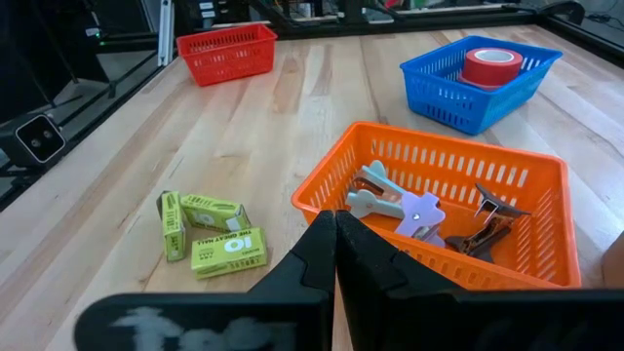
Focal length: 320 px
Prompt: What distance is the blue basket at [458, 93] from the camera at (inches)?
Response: 12.7 in

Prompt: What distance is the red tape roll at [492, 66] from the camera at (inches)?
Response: 14.2 in

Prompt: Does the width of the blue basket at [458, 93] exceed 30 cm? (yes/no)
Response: no

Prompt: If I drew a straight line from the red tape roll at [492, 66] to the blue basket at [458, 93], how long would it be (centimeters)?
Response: 7.9 cm

